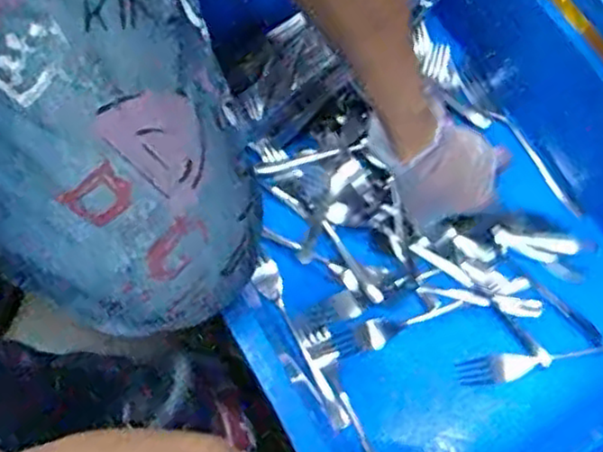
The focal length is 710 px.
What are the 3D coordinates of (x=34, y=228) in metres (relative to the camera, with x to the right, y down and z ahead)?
(-0.127, 0.001, 0.351)

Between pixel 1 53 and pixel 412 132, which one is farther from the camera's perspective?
pixel 412 132

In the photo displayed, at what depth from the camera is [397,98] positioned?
48.3 centimetres

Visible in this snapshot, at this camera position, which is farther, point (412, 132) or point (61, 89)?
point (412, 132)

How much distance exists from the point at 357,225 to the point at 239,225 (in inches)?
13.70

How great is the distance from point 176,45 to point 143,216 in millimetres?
92

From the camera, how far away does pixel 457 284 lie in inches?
26.16

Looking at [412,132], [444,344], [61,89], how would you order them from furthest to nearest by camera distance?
1. [444,344]
2. [412,132]
3. [61,89]

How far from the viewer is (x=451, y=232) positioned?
66.3 cm

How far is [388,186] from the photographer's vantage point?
672mm

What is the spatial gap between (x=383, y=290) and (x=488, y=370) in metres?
0.122

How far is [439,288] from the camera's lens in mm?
668

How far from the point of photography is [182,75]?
359mm

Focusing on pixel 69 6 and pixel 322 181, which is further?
pixel 322 181

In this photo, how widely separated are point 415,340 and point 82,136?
0.423 metres

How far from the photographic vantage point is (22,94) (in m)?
0.332

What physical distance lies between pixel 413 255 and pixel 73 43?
1.373ft

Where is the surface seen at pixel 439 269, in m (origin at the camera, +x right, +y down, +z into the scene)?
(0.131, 0.042, 0.669)

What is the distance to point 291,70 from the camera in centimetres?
66.8

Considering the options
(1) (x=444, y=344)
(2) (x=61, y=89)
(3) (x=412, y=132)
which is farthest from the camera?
(1) (x=444, y=344)

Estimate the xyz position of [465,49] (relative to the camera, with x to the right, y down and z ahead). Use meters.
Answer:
(0.174, -0.188, 0.736)

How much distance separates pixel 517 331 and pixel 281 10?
37.1 cm

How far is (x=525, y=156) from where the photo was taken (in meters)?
0.699
